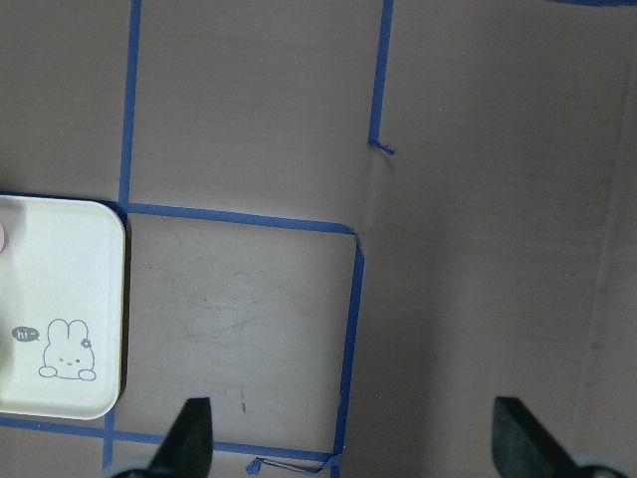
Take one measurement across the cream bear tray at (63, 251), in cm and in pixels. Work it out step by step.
Physical span ≈ 22.6 cm
Opposite edges: (62, 200), (62, 416)
Apparent span = 416 - 200 = 216 px
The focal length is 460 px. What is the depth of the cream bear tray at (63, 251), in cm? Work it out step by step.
Distance from the camera = focal length · physical span / apparent span = 460 · 22.6 / 216 = 48.1 cm
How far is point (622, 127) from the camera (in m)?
0.446
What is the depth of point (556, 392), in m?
0.473
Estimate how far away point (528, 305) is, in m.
0.464
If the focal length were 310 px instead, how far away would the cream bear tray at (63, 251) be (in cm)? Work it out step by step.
Distance from the camera = focal length · physical span / apparent span = 310 · 22.6 / 216 = 32.4 cm
